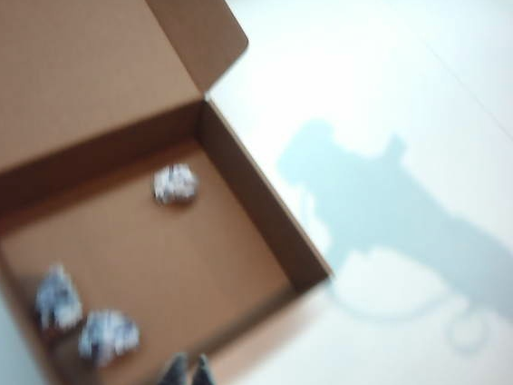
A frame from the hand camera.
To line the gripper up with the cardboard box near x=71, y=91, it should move 0.115 m left and 0.005 m up.
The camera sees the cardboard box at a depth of 0.315 m.
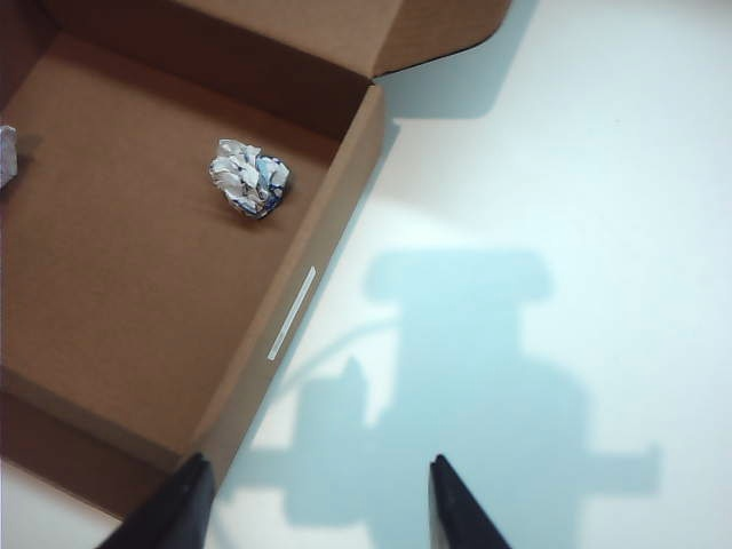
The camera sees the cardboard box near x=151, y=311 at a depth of 0.255 m.
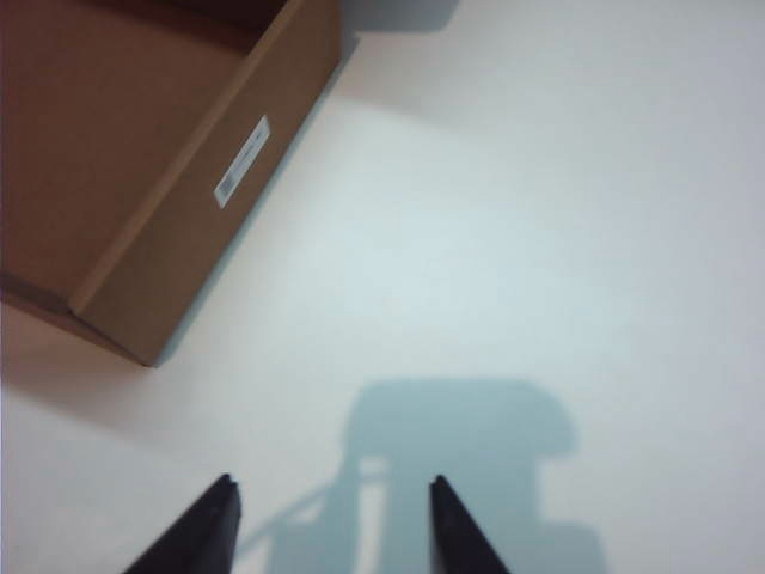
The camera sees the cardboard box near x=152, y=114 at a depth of 0.273 m.
